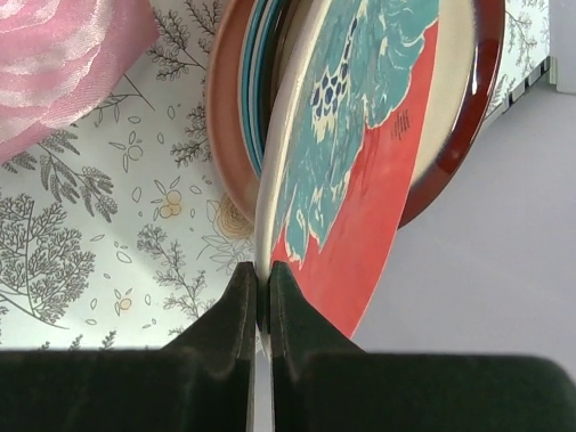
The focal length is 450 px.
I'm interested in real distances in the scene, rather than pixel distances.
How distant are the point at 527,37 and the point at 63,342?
0.46 m

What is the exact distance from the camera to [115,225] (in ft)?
0.80

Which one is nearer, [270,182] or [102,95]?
[270,182]

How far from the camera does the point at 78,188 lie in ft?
0.74

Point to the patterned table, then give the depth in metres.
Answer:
(76, 220), 0.231 metres

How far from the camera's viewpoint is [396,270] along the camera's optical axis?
40.9cm

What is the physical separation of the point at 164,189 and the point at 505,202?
1.048 feet

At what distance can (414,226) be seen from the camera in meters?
0.44

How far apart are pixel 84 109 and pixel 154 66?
0.05 m

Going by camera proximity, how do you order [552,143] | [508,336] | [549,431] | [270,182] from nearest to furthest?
[549,431] → [270,182] → [508,336] → [552,143]

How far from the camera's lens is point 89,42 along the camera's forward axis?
0.18m

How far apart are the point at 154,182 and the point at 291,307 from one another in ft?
0.56

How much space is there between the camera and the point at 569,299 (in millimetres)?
342

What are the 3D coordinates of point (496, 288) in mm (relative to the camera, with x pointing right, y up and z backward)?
(168, -59, -367)

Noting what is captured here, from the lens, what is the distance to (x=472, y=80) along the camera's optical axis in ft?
1.05

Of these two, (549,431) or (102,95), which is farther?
(102,95)

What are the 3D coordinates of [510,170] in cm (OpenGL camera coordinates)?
(21.8, 4.5, -44.7)

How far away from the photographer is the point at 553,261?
1.202 ft
